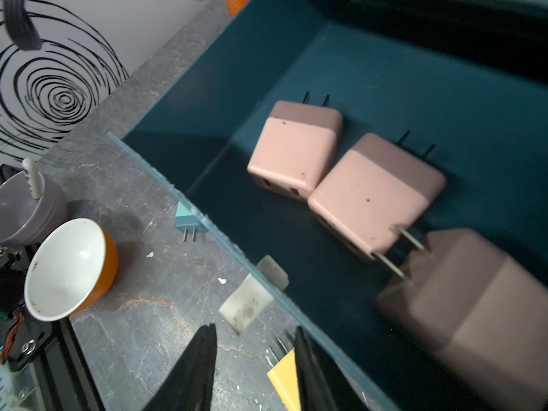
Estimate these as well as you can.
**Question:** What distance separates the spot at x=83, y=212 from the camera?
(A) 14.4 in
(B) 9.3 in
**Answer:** A

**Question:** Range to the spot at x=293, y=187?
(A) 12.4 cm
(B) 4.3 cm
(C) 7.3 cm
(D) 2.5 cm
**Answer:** A

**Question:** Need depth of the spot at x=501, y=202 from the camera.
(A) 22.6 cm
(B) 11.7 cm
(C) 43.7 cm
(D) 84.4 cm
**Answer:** B

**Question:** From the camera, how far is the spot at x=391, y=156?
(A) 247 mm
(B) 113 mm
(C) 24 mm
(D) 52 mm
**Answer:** B

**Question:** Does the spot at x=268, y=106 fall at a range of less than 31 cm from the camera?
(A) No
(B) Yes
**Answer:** B

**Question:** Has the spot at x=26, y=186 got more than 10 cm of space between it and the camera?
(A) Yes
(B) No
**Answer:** A

